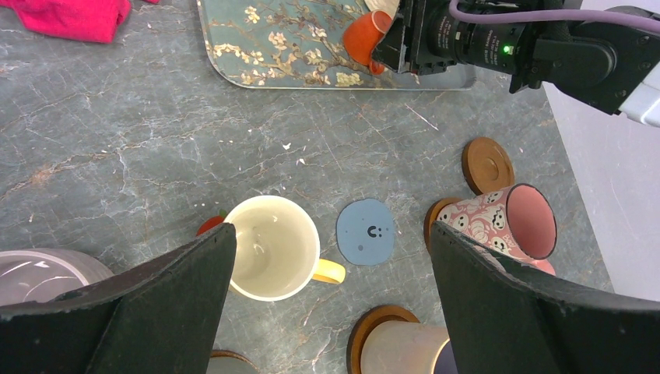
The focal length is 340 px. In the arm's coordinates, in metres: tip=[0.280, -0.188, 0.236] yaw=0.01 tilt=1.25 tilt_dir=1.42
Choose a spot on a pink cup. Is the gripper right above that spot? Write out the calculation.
Pink cup: at (505, 218)
Where the gripper would land: (237, 271)
Gap right in the image ≈ 0.253 m
Gap up in the image ≈ 0.051 m
Image right, in the arm's axes = (cos(yaw), sin(yaw)) = (cos(0.01), sin(0.01)) = (1.000, 0.010)
Image up, in the arm's axes = (-sin(yaw), cos(yaw)) = (-0.010, 1.000)
Move = gap right * image right + gap up * image up = 0.253 * (1.000, 0.010) + 0.051 * (-0.010, 1.000) = (0.252, 0.054) m
Target = tip + move = (0.280, -0.188) + (0.252, 0.054) = (0.532, -0.134) m
Length of the move = sqrt(0.252^2 + 0.054^2) = 0.258 m
Lined up (within 0.02 m)? 0.258 >= 0.02, so no
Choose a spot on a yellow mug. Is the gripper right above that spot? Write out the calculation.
Yellow mug: at (278, 262)
Where the gripper would land: (237, 271)
Gap right in the image ≈ 0.035 m
Gap up in the image ≈ 0.008 m
Image right, in the arm's axes = (cos(yaw), sin(yaw)) = (cos(0.01), sin(0.01)) = (1.000, 0.010)
Image up, in the arm's axes = (-sin(yaw), cos(yaw)) = (-0.010, 1.000)
Move = gap right * image right + gap up * image up = 0.035 * (1.000, 0.010) + 0.008 * (-0.010, 1.000) = (0.035, 0.008) m
Target = tip + move = (0.280, -0.188) + (0.035, 0.008) = (0.315, -0.180) m
Length of the move = sqrt(0.035^2 + 0.008^2) = 0.036 m
Lined up (within 0.02 m)? 0.036 >= 0.02, so no
